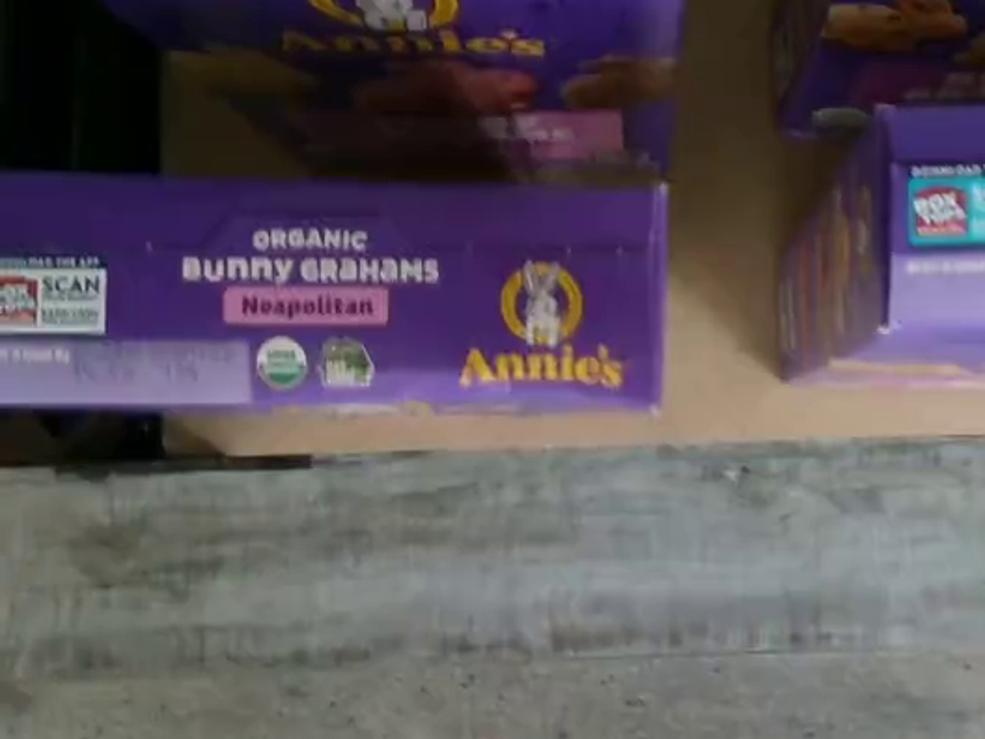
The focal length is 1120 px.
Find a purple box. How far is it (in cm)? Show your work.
Location: (155, 293)
Edges: (331, 404), (333, 184)
Size in the image = sqrt((333 - 331)^2 + (404 - 184)^2) = 220 px
Actual size ≈ 4.3 cm
Depth = focal length * actual size / size in the image = 1120 * 4.3 / 220 = 21.9 cm
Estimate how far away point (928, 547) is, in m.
0.472
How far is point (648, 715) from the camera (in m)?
0.470
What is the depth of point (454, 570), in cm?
48.2
